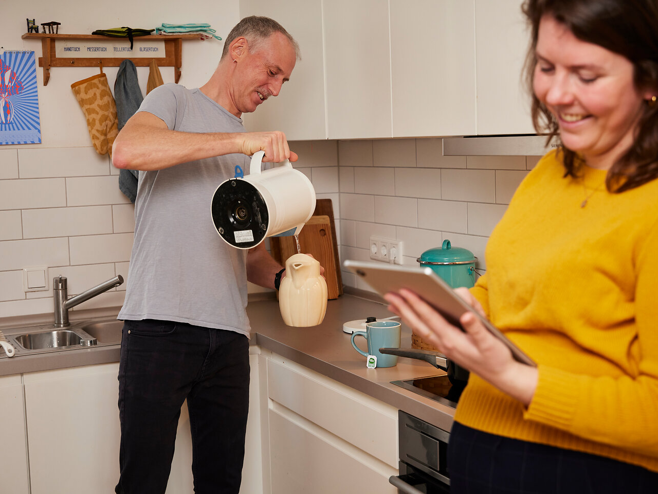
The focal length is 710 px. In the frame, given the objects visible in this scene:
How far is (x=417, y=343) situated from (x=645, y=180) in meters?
1.25

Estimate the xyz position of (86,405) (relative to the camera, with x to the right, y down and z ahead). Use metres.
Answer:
(-0.74, 0.48, 2.17)

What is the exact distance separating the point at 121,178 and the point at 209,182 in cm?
93

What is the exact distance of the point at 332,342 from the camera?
210 centimetres

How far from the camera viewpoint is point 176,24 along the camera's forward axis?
2717 millimetres

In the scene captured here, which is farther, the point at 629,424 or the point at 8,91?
the point at 8,91

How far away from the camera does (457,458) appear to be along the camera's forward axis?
94 centimetres

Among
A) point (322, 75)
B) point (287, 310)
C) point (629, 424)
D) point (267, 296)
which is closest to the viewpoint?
point (629, 424)

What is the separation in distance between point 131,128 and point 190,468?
3.86 ft

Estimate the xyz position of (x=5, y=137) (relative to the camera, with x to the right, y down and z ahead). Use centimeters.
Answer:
(-114, -39, 252)

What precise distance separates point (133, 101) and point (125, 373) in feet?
3.78

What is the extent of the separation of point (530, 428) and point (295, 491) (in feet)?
4.74

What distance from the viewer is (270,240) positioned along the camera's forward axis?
279cm

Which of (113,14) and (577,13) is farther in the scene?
(113,14)

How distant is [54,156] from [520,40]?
1.77 m

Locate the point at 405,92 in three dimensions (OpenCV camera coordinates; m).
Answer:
(0.21, -0.42, 1.92)

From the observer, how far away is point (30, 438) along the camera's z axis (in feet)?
6.94

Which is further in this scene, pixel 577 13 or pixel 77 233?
pixel 77 233

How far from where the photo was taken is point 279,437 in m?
2.23

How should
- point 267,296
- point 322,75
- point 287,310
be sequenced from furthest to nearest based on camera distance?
point 267,296, point 322,75, point 287,310

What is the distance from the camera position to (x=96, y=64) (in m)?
2.60

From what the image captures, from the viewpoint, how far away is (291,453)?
2153mm

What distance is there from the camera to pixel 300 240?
9.04ft
